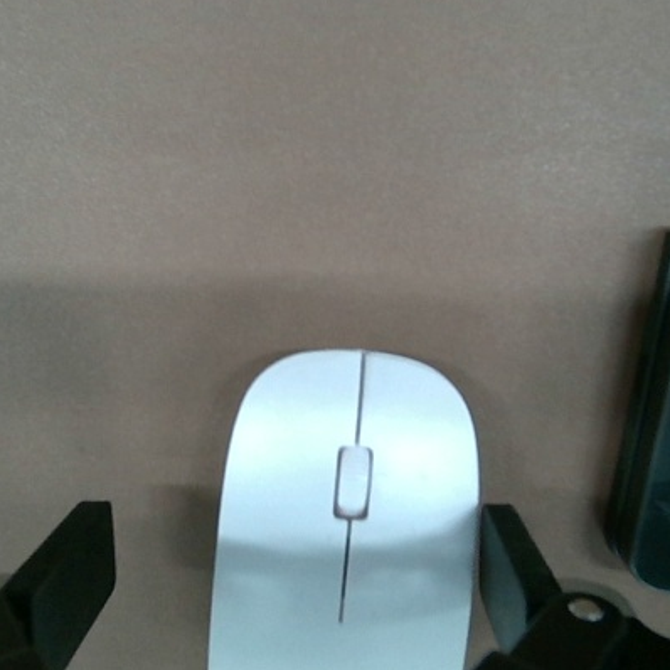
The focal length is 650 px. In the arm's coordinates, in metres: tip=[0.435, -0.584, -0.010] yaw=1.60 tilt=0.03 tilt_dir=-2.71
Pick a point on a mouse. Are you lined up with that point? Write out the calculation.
Mouse: at (350, 514)
Where the gripper would land: (297, 553)
Gap right in the picture ≈ 0.014 m
Gap up in the picture ≈ 0.021 m
Picture right, in the arm's axes = (cos(yaw), sin(yaw)) = (cos(1.60), sin(1.60)) = (-0.029, 1.000)
Picture up, in the arm's axes = (-sin(yaw), cos(yaw)) = (-1.000, -0.029)
Move = gap right × picture right + gap up × picture up = 0.014 × (-0.029, 1.000) + 0.021 × (-1.000, -0.029) = (-0.021, 0.013) m
Goal = tip + move = (0.435, -0.584) + (-0.021, 0.013) = (0.414, -0.571) m
Length of the move = √((-0.021)² + 0.013²) = 0.025 m
Lined up (within 0.02 m)? 0.025 ≥ 0.02, so no
